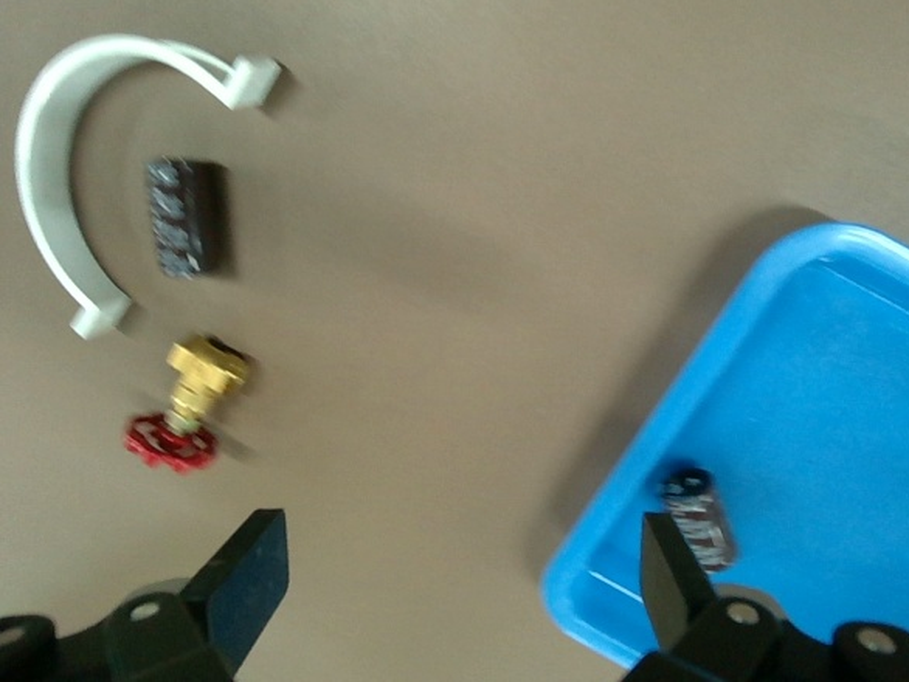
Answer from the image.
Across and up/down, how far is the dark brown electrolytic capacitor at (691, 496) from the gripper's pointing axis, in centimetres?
10.7 centimetres to the right, then 4.2 centimetres down.
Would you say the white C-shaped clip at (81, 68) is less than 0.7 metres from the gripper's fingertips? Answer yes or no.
Yes.
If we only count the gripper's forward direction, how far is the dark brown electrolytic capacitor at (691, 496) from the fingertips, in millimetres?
138 millimetres.
